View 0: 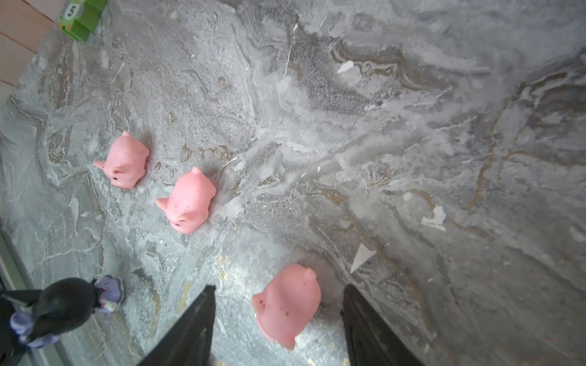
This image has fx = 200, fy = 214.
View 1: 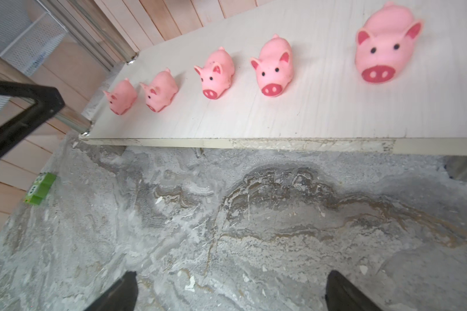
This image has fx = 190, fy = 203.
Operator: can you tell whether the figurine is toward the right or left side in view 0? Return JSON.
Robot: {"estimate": "left"}
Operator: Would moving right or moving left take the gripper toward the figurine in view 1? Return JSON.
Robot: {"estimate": "left"}
